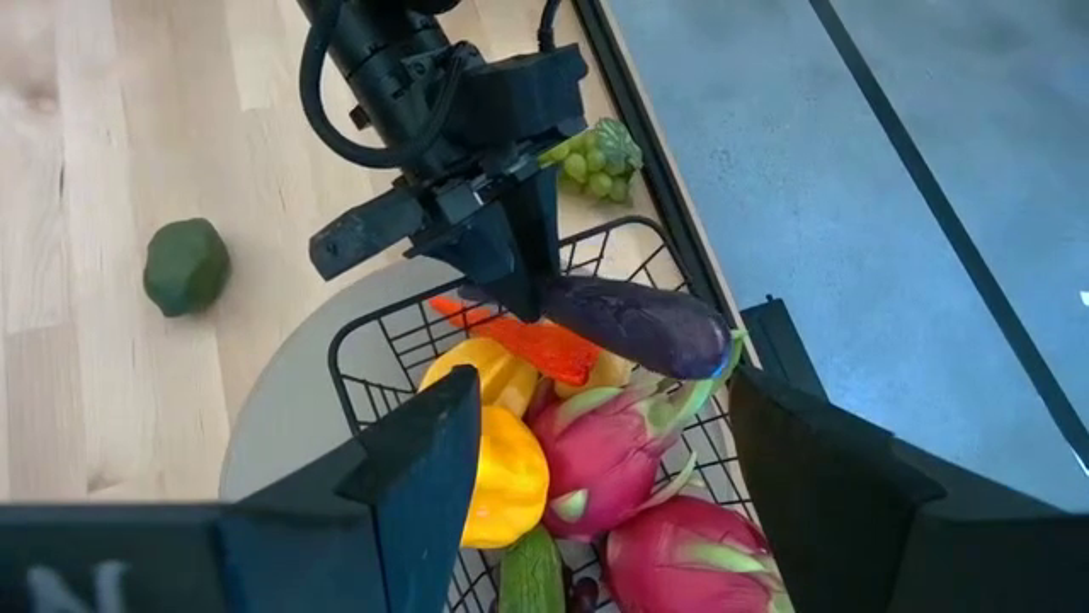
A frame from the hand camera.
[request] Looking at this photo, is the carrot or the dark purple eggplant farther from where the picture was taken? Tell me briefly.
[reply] That would be the carrot.
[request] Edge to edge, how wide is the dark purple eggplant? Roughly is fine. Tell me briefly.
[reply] Maybe 34 mm.
